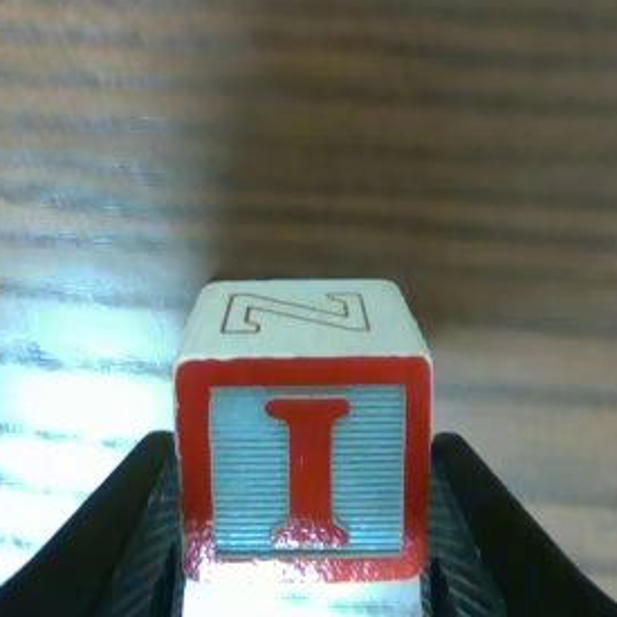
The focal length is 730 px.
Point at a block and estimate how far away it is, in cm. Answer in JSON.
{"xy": [304, 360], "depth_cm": 8.1}
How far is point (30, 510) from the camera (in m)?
0.121
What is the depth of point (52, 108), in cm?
10.8
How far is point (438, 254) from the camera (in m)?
0.111
